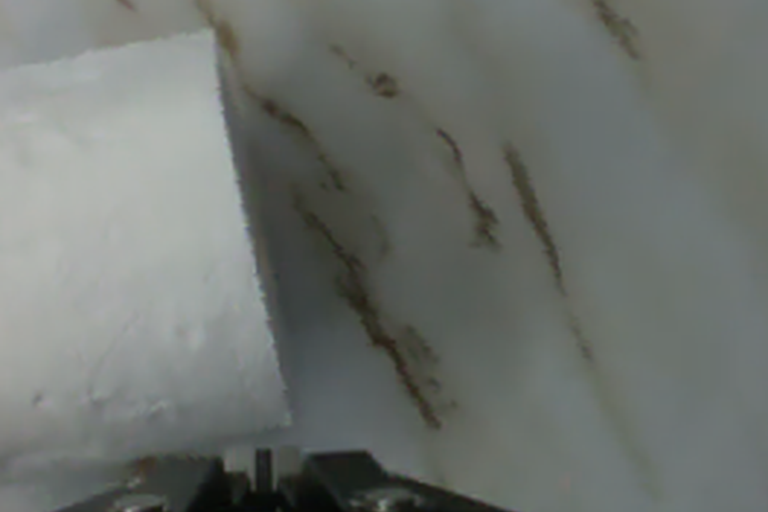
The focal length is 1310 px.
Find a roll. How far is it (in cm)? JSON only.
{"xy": [50, 330], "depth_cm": 32.0}
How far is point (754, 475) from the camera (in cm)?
41.8
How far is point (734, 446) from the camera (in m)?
0.418
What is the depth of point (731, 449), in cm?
41.8
